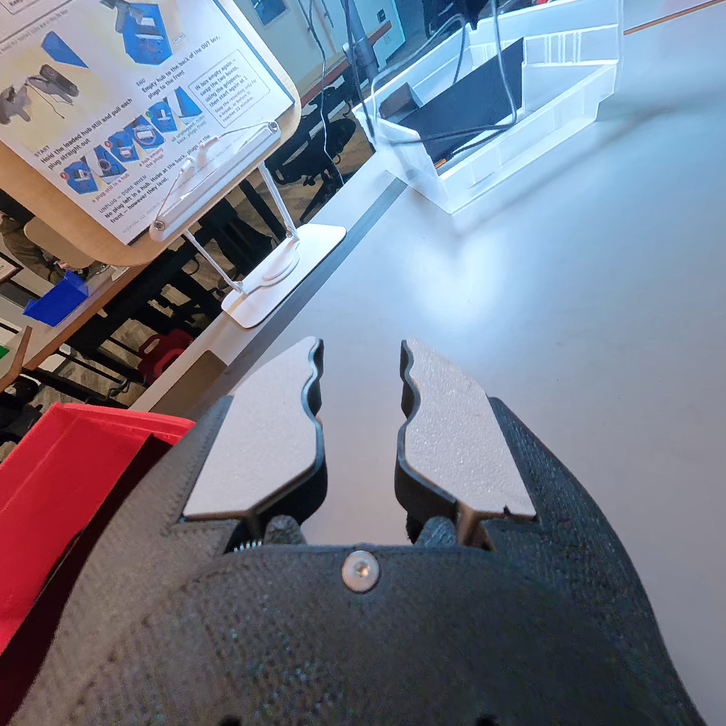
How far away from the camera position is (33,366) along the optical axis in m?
1.174

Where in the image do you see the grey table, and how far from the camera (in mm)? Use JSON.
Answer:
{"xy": [550, 314], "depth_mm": 237}

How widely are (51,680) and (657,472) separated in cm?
22.6

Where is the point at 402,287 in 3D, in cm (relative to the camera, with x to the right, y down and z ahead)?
(4.4, -8.4, 34.1)

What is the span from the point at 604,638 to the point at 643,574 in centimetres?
14.4

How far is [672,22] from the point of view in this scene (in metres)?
0.391

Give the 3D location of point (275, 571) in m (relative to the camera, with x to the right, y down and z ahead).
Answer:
(-0.014, 0.034, 0.049)

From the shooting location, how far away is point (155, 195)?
35.6 cm

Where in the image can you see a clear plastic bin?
(511,157)

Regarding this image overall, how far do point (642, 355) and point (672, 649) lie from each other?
0.147 m

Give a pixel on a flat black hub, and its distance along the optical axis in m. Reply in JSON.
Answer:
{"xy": [463, 98], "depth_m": 0.410}

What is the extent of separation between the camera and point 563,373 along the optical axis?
0.208m

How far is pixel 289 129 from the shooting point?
0.415 m

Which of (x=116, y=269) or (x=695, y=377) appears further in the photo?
(x=116, y=269)

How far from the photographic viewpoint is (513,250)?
29.5 centimetres

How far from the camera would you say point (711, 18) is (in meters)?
0.357

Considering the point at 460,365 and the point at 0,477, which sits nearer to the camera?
the point at 460,365

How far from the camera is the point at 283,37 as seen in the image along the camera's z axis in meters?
3.923

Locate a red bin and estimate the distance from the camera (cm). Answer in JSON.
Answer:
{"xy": [59, 471], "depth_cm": 34.0}

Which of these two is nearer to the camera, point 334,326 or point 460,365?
point 460,365

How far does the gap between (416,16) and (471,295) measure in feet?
22.073
